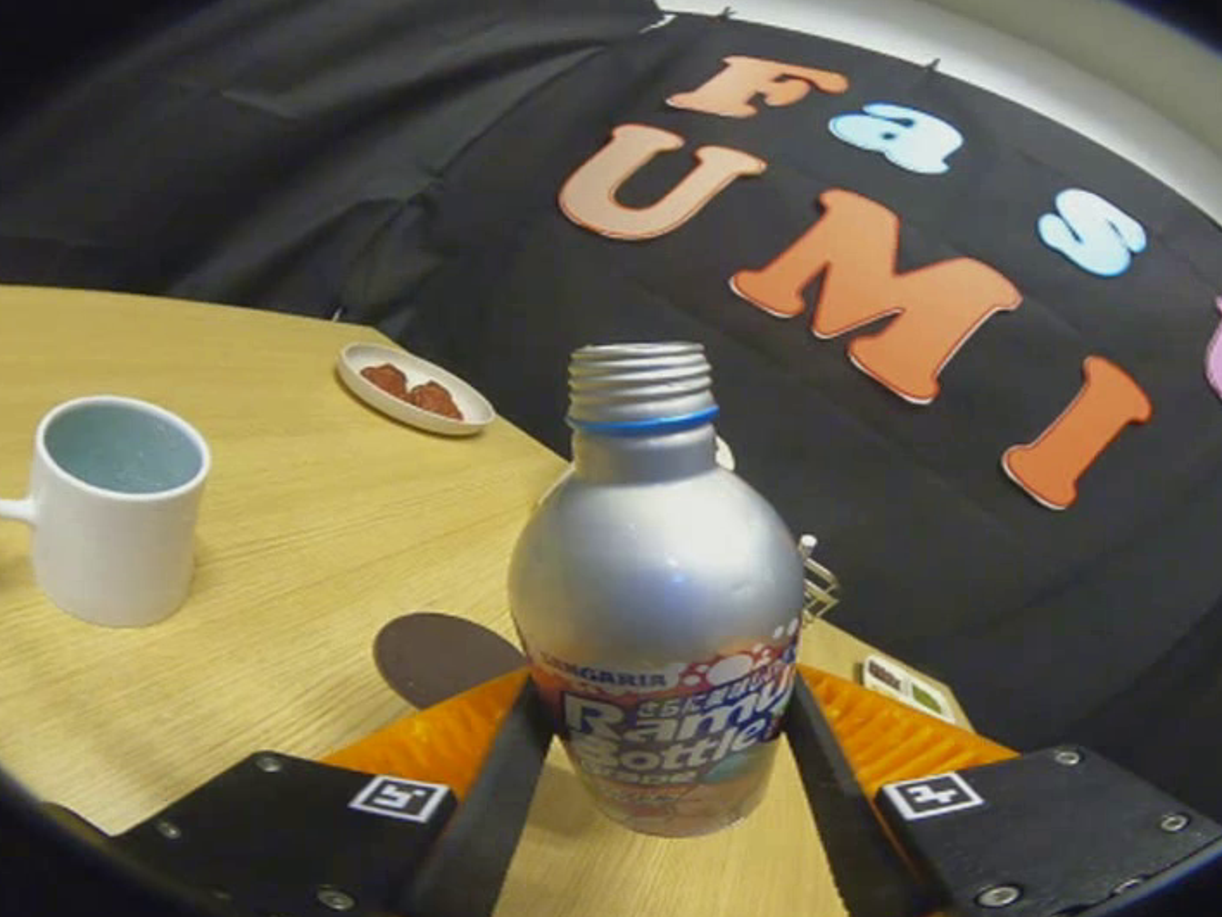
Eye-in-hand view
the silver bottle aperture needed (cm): 5.9
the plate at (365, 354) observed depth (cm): 56.4
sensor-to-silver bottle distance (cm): 9.8
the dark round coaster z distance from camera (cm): 27.7
